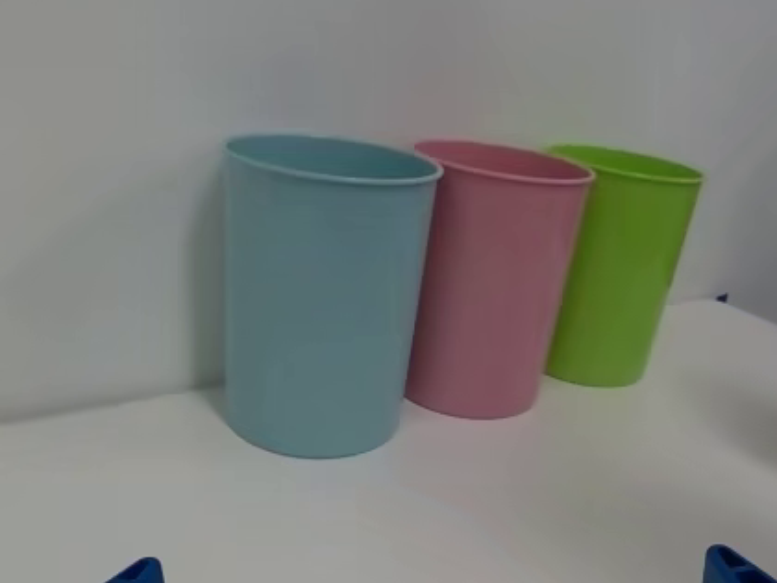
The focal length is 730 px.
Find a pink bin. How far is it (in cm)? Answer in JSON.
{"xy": [500, 243], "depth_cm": 56.0}
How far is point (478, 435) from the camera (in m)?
0.612
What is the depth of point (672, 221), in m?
0.661
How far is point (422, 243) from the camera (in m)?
0.507
